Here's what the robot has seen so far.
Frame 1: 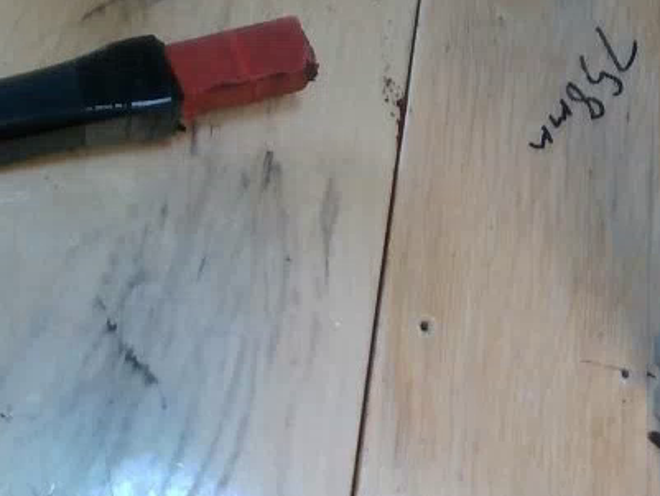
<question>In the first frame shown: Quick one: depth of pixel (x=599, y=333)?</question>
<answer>0.337m</answer>
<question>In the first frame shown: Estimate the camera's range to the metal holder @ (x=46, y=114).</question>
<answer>0.294m</answer>
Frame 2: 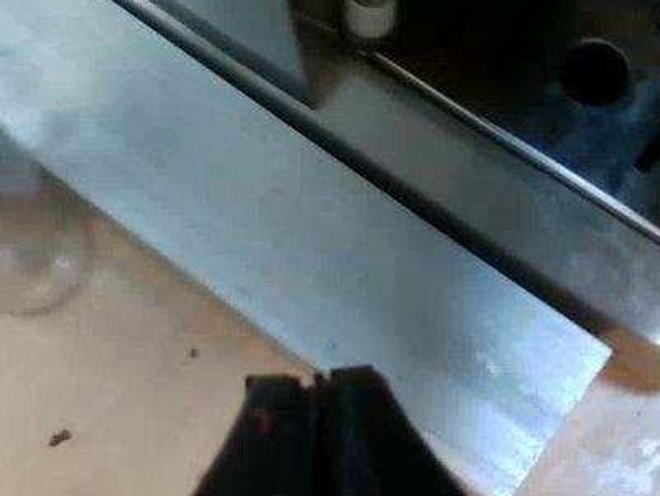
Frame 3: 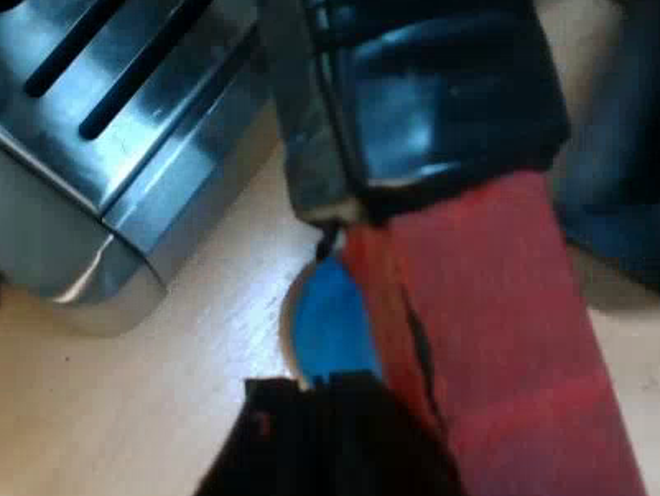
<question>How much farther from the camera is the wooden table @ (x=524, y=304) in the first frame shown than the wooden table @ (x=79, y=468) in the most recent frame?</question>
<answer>0.058m</answer>
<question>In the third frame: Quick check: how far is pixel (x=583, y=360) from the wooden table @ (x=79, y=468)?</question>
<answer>0.197m</answer>
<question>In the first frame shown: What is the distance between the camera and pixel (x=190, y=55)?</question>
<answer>0.314m</answer>
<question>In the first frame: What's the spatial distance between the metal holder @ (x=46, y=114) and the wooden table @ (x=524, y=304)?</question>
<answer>0.165m</answer>
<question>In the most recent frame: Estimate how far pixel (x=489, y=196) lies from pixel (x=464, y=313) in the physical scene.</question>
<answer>0.014m</answer>
